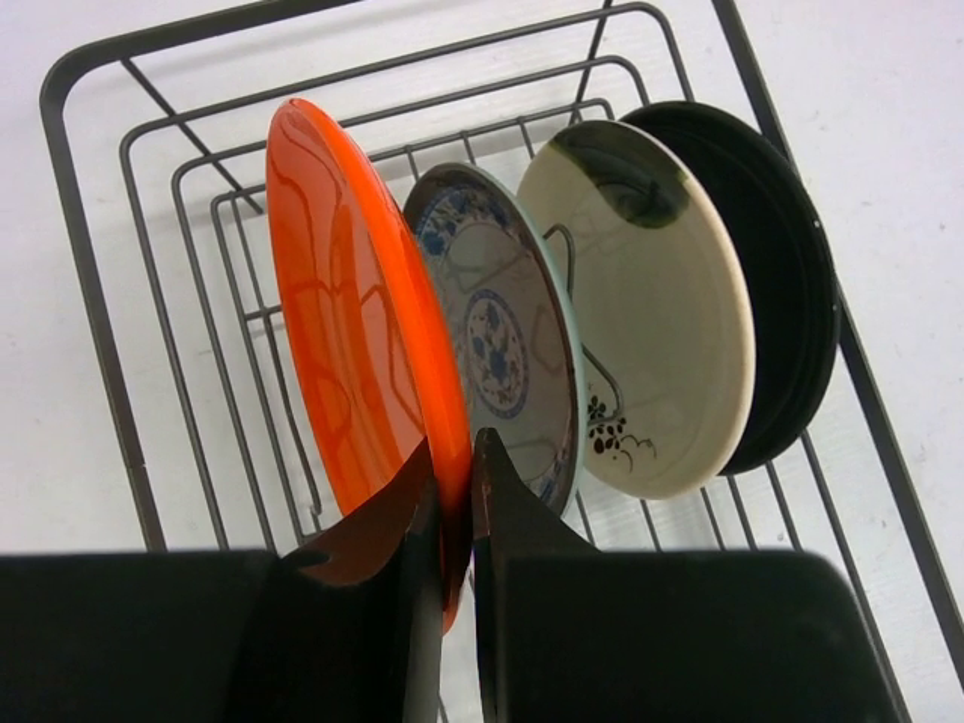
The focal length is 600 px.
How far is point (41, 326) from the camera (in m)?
0.304
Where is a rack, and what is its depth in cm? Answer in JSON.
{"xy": [229, 377], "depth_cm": 30.8}
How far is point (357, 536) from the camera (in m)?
0.082
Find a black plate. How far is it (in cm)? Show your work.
Pixel: (758, 195)
Edge pixels: (703, 106), (796, 435)
Size in pixels = √((796 − 703)² + (435 − 106)²) = 342 px
Real size ≈ 11.6 cm
Depth = focal length × real size ÷ size in pixels = 600 × 11.6 ÷ 342 = 20.4 cm
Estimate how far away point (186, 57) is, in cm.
32.4
